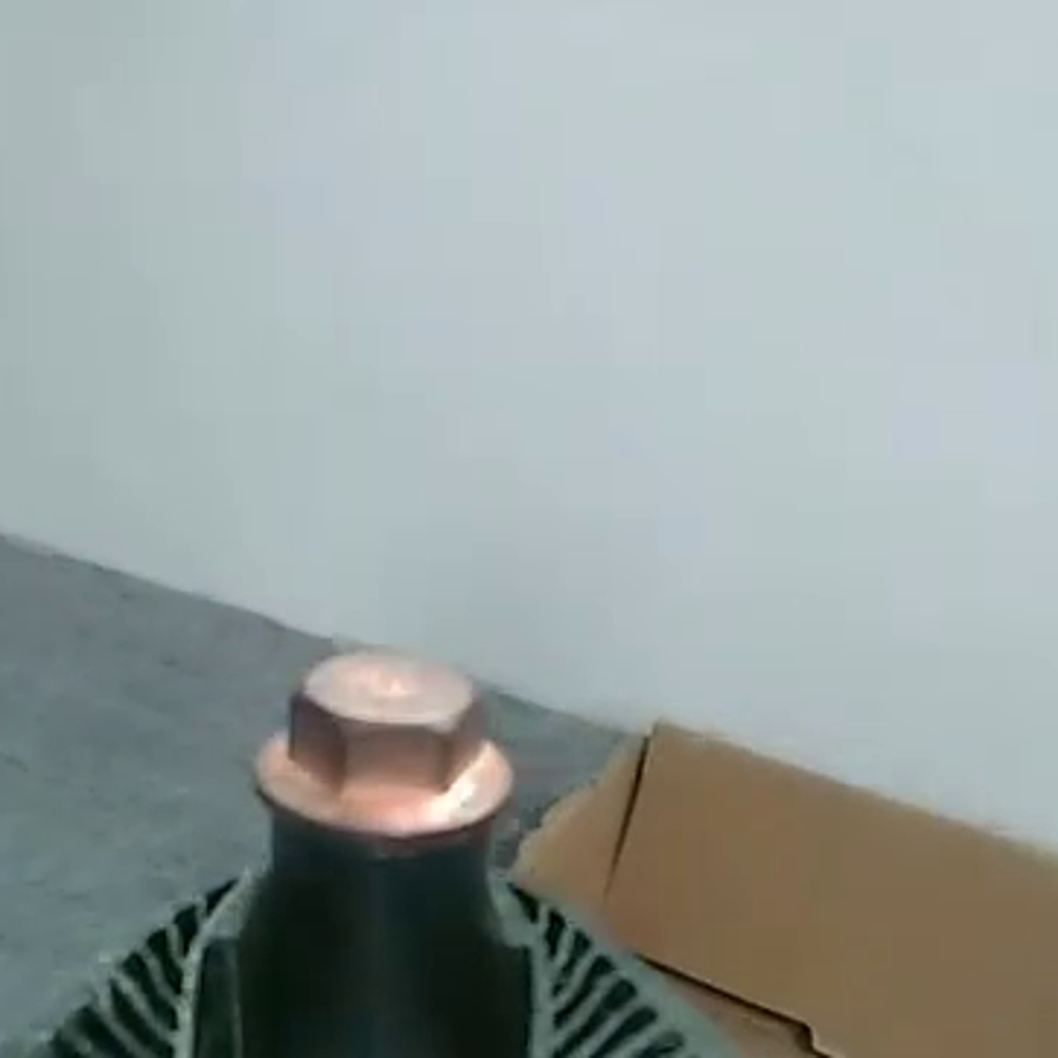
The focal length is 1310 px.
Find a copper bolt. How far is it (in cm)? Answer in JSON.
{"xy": [383, 753], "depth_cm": 10.1}
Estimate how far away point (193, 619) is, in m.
0.406
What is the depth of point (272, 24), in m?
0.320
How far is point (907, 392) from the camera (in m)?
0.289
